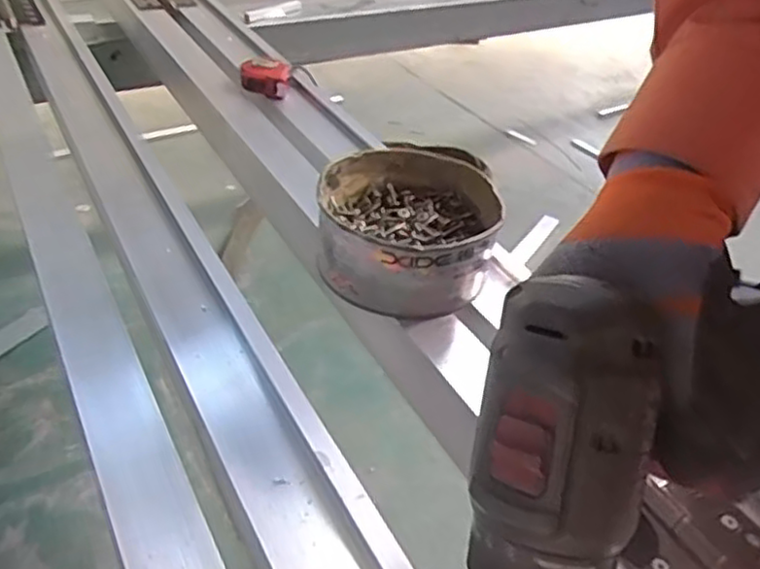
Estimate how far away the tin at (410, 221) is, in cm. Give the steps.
Edge pixels: (317, 224), (503, 222)
Physical span ≈ 16.8 cm
Span in pixels = √((503 − 317)² + (224 − 222)²) = 186 px
Focal length ≈ 710 px
Depth = focal length × physical span ÷ span in pixels = 710 × 16.8 ÷ 186 = 64.1 cm
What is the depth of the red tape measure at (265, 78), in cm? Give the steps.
Edge pixels: (240, 77), (290, 77)
Physical span ≈ 6.7 cm
Span in pixels = 290 − 240 = 50 px
Depth = focal length × physical span ÷ span in pixels = 710 × 6.7 ÷ 50 = 95.1 cm
